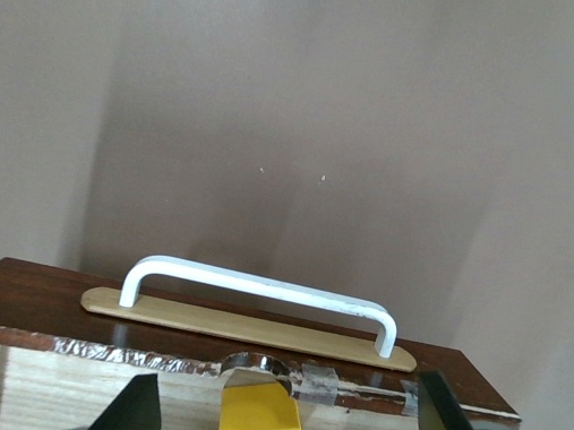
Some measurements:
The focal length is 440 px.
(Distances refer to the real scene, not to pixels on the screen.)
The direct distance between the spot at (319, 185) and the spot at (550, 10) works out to 24.8 cm.
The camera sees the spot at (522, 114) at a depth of 38.3 cm.
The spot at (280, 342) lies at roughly 25.5 cm from the camera.
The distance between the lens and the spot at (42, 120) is 36.0 cm.
